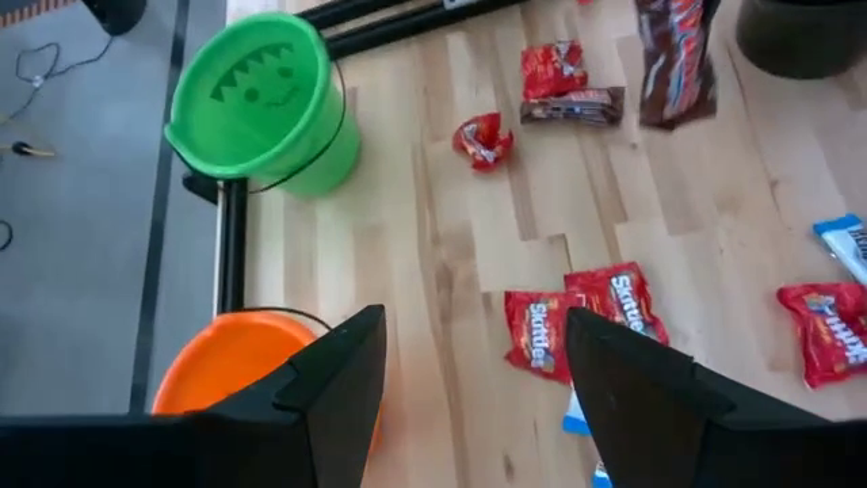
**How far do the fingertips need to slide left or right to match up with the brown candy bar near (591, 106)?
(A) left: 13.7 centimetres
(B) right: 13.7 centimetres**
B

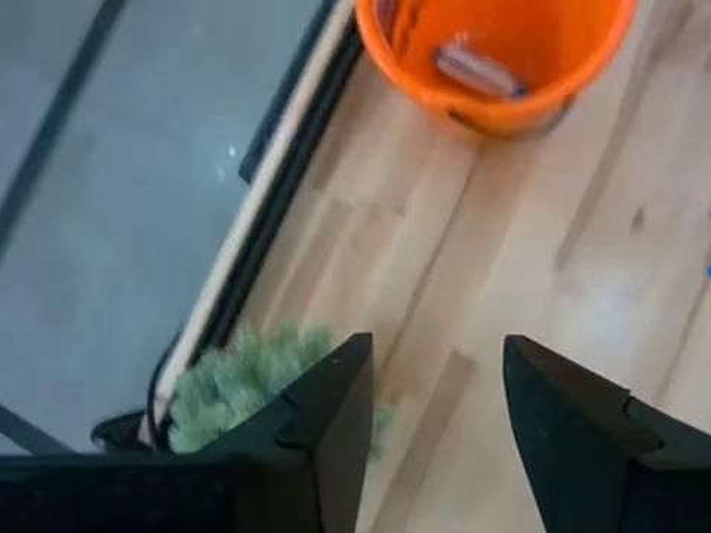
**How far do the fingertips need to slide left or right to match up with the orange pail near (551, 39)?
(A) right: 11.1 centimetres
(B) left: 11.1 centimetres**
A

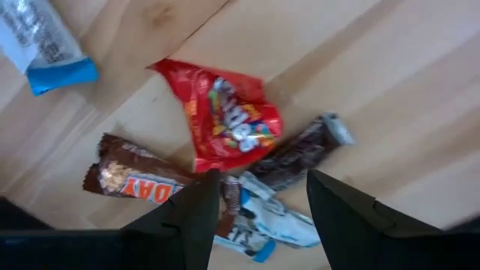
**How far do the fingertips need to slide left or right to match up with the red candy packet near (234, 120)?**
left: 1.5 centimetres

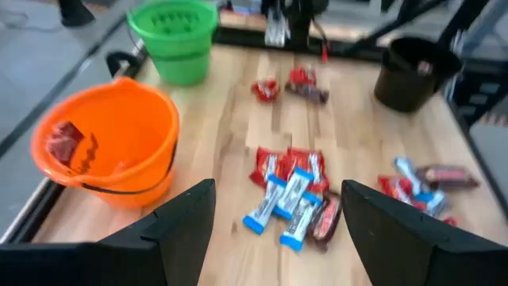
**How far do the fingertips need to slide left or right to match up with the orange pail near (105, 138)?
(A) right: 24.8 centimetres
(B) left: 24.8 centimetres**
B

